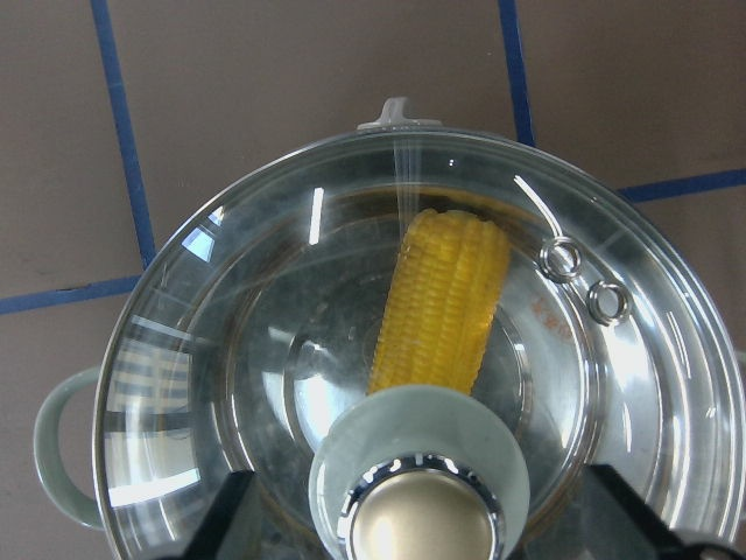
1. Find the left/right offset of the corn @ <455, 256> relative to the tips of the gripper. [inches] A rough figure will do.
Something like 1 inch to the right.
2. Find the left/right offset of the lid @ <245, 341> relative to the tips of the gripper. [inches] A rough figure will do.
Something like 3 inches to the left.
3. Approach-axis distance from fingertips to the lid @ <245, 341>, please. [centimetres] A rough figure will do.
10 centimetres from the fingertips.
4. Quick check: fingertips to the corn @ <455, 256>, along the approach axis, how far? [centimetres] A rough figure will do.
About 8 centimetres.
